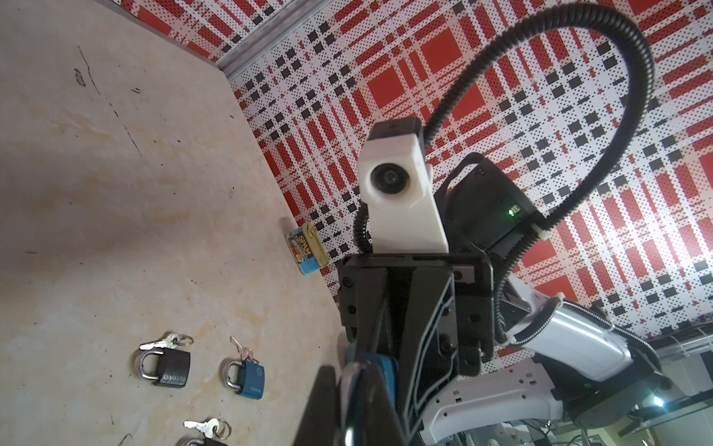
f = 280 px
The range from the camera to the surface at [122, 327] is 26.3 centimeters.
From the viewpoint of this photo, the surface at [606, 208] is 64.2 centimeters away.
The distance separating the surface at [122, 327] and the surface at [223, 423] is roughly 14.7 centimeters.
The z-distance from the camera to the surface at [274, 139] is 75.4 centimeters.
